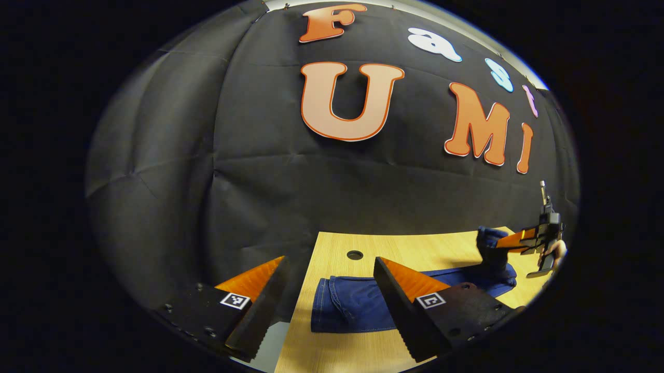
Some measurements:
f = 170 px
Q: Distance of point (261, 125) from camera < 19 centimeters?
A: Yep.
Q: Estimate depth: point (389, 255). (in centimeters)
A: Looks like 15.8 centimeters.
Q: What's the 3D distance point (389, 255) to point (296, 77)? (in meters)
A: Estimated: 0.236 meters.
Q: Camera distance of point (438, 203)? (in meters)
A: Its depth is about 0.162 meters.
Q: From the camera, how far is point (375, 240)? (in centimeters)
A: It's about 18.5 centimeters away.
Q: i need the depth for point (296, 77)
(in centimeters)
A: Close to 13.3 centimeters.
